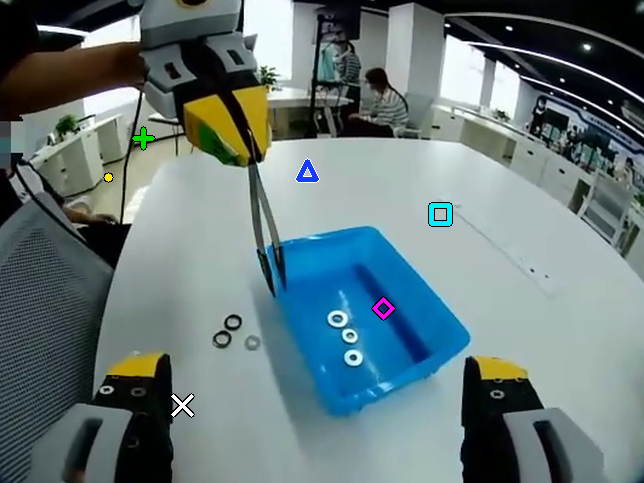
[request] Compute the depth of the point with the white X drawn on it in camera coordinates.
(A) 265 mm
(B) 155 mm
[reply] B
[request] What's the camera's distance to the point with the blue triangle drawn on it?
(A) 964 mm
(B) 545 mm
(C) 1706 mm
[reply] B
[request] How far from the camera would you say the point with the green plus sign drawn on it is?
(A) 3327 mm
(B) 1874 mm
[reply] A
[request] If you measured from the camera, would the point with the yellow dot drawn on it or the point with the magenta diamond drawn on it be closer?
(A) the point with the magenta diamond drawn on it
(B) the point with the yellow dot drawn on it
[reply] A
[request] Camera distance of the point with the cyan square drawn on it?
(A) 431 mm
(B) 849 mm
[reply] A
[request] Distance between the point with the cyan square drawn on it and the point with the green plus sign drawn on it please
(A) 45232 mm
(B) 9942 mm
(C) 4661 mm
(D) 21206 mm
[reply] C
